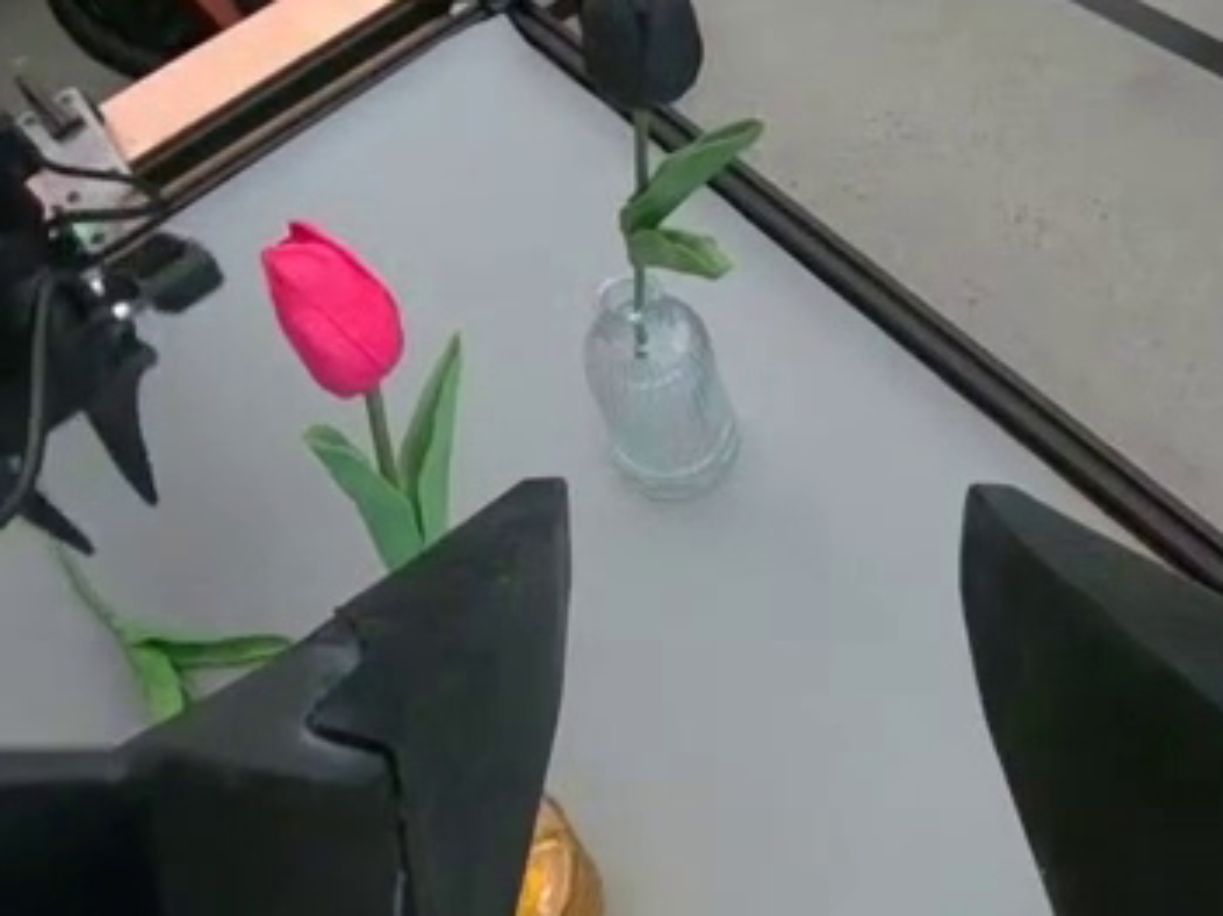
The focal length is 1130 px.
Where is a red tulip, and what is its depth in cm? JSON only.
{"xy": [332, 301], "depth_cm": 27.9}
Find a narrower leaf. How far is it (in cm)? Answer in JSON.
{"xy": [388, 510], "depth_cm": 30.5}
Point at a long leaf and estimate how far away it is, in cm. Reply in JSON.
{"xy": [705, 158], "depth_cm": 37.1}
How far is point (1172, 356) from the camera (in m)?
1.541
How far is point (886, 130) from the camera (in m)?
1.890
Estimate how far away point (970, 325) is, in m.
1.630
